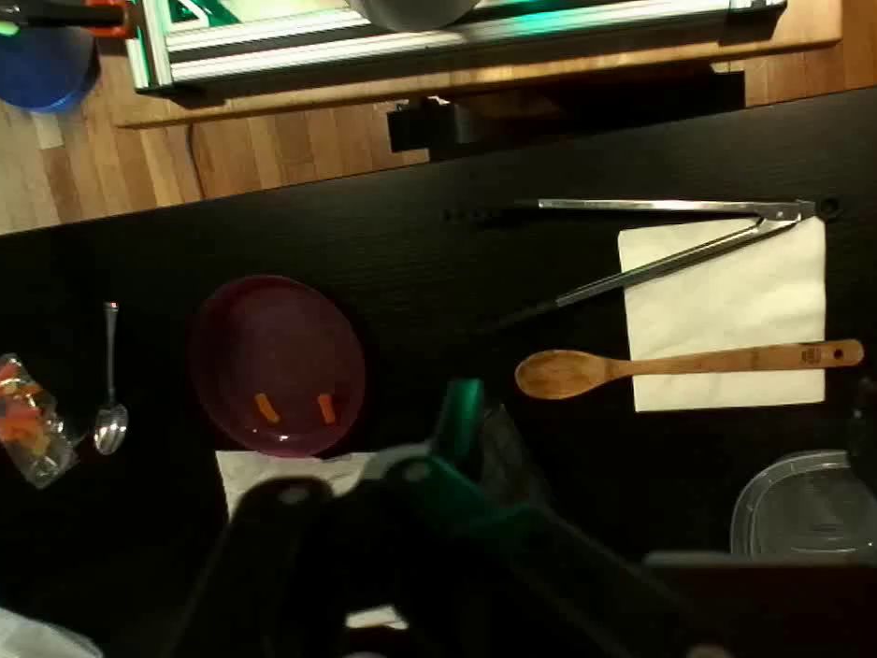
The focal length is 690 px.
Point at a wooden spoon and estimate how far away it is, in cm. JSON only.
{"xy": [687, 363], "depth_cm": 61.0}
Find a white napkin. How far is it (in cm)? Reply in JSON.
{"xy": [726, 309], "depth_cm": 59.4}
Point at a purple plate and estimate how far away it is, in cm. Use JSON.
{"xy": [277, 328], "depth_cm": 68.1}
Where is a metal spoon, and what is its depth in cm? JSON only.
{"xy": [111, 383], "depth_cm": 72.8}
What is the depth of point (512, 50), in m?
0.53
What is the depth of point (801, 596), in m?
0.09
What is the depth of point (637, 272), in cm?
59.3
